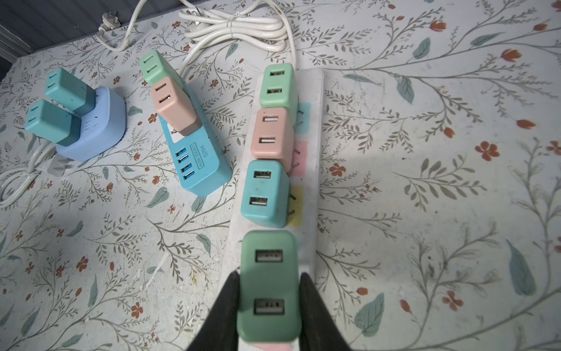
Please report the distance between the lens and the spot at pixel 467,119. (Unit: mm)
187
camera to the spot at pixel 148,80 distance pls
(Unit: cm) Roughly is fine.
21
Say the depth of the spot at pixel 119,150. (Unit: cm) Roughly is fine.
30
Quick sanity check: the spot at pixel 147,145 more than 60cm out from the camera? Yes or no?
no
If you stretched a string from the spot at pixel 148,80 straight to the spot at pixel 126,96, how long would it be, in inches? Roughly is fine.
7
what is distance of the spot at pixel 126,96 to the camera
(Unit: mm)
337
